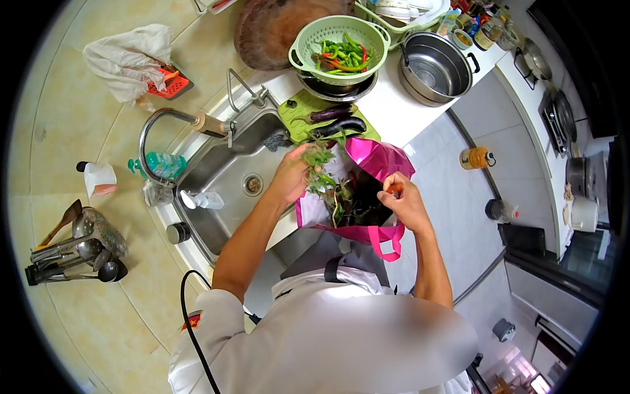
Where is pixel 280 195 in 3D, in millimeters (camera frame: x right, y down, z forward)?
(-72, 19, 408)

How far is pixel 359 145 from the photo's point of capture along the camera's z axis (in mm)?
474

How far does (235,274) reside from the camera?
351 mm

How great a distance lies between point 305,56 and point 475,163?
1.381 meters

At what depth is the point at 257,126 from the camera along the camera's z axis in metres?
0.813

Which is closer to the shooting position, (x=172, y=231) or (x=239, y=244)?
(x=239, y=244)

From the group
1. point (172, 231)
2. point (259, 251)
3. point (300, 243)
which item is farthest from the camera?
point (300, 243)

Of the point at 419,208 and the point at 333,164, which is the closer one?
the point at 419,208

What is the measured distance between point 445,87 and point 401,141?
1.143 ft

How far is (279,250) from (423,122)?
1.288 meters

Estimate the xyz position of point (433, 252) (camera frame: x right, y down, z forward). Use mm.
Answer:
(235, 133, 337)

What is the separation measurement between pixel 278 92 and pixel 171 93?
0.386m

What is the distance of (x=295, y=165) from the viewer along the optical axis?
15.89 inches

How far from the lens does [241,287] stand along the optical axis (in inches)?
14.23

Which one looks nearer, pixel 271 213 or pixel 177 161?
pixel 271 213

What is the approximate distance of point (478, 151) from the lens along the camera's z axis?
1.082 meters

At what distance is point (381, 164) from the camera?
0.431 m

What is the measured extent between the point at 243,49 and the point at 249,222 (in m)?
0.430

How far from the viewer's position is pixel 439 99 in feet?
1.919

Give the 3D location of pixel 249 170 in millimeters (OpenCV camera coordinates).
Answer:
(-315, -74, 931)

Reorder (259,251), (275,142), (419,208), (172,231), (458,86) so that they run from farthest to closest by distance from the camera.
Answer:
(275,142) > (172,231) > (458,86) > (259,251) > (419,208)

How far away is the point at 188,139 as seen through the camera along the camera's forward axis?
67.3 cm

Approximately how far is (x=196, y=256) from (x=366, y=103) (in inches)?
35.70
